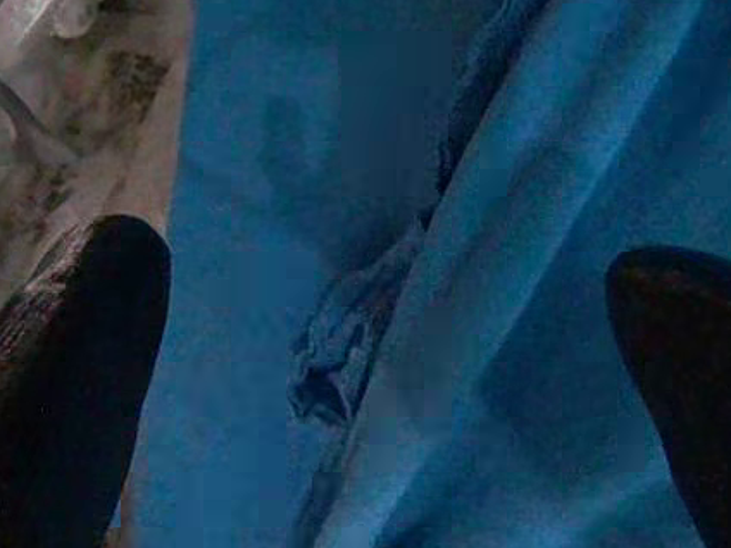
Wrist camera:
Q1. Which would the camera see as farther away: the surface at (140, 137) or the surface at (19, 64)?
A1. surface at (140, 137)

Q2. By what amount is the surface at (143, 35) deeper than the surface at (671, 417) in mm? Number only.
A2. 946

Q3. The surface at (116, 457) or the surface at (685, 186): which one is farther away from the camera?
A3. surface at (685, 186)

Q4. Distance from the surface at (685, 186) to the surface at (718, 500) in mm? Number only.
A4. 76

